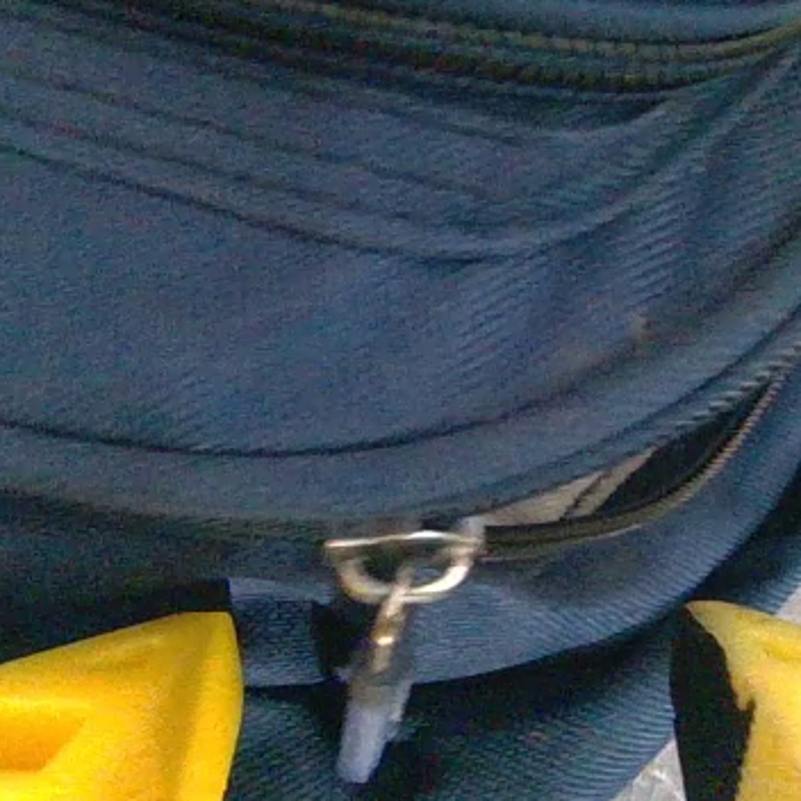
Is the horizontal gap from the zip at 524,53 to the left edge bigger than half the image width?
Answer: yes
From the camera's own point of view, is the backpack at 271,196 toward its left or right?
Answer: left
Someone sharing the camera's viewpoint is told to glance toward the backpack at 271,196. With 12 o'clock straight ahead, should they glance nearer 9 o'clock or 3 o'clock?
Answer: 9 o'clock
